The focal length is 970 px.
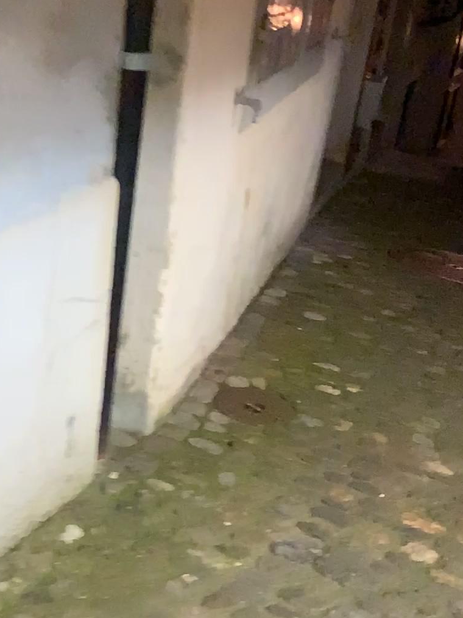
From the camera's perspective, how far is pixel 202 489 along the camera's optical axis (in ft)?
8.25

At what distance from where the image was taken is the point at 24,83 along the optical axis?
1748 millimetres

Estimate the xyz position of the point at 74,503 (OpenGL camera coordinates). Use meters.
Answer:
(-0.38, -0.48, -2.34)

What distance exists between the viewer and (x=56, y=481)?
2317mm

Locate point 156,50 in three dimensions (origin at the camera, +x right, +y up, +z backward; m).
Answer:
(-0.17, 0.60, -2.26)

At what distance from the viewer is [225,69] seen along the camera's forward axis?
2.78 meters

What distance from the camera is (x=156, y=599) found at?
204 centimetres

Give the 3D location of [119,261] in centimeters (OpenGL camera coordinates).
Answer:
(-29, 12, -249)

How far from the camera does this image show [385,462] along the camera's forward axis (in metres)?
2.87

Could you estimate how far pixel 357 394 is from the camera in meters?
3.32

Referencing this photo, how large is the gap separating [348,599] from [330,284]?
7.87ft

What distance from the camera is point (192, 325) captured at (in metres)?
3.12

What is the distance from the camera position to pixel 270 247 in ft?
14.0

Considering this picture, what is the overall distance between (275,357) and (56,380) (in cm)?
141
